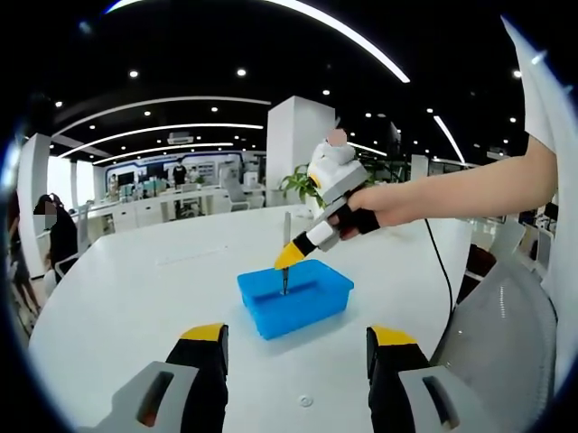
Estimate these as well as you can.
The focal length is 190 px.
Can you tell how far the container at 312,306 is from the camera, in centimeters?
approximately 26.3 cm
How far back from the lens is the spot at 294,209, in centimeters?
approximately 119.6 cm
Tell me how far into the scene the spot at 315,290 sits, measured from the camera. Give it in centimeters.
approximately 37.0 cm
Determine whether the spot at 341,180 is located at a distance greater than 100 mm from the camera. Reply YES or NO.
YES
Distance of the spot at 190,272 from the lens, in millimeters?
approximately 411 mm
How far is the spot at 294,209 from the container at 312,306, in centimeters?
approximately 97.1 cm
